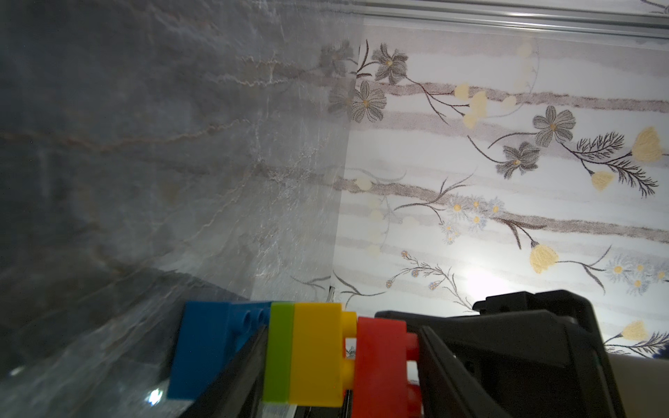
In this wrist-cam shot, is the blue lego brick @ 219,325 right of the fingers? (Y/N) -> N
